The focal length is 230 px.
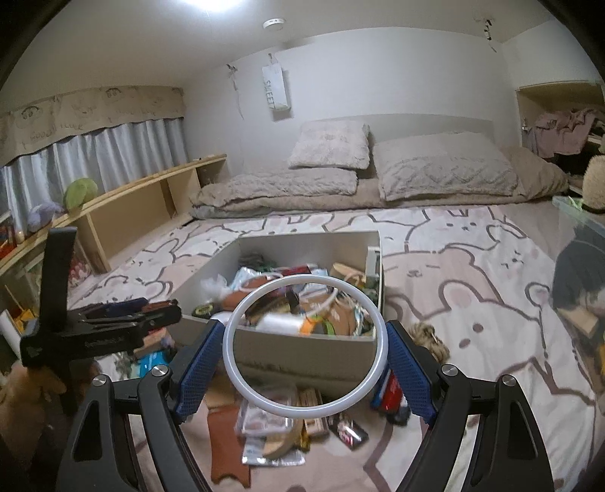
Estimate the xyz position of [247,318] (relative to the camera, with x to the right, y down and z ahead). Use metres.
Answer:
(-0.086, 0.087, 0.335)

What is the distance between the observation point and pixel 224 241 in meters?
0.84

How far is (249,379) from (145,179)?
97.8 cm

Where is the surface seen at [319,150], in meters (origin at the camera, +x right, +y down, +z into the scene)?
(0.071, -0.525, 1.025)

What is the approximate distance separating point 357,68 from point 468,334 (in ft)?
4.45

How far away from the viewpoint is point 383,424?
8.28 inches

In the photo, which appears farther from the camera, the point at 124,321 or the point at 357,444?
the point at 357,444

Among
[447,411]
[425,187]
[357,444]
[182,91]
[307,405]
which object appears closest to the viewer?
[447,411]

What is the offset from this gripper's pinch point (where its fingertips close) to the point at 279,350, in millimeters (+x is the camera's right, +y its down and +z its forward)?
(-28, 59, 107)

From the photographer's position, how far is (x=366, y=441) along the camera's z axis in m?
0.20

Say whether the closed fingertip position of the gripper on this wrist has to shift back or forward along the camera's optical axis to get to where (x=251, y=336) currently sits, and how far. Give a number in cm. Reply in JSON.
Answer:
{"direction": "forward", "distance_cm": 10.9}

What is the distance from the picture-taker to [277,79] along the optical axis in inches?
39.51

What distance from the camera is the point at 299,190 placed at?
3.214ft

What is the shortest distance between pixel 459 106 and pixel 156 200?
1.86 m

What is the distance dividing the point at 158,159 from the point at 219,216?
2.129ft

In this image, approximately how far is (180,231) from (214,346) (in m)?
1.08

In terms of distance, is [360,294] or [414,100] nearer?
[360,294]

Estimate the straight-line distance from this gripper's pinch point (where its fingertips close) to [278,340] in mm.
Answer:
112

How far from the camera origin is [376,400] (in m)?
0.23

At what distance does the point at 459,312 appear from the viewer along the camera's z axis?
0.33 metres

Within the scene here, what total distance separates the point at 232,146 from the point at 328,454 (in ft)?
5.28

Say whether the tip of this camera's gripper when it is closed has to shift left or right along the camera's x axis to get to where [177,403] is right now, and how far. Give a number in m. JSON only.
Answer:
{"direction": "left", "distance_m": 0.041}

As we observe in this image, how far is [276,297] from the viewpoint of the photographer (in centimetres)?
35.6

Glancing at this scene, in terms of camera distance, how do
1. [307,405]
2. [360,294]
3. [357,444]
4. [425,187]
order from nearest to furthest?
[360,294] → [357,444] → [307,405] → [425,187]

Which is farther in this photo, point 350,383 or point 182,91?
point 182,91

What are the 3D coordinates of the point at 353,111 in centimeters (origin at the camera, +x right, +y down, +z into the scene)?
(27.4, -83.2, 109.9)

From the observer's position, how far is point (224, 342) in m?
0.10
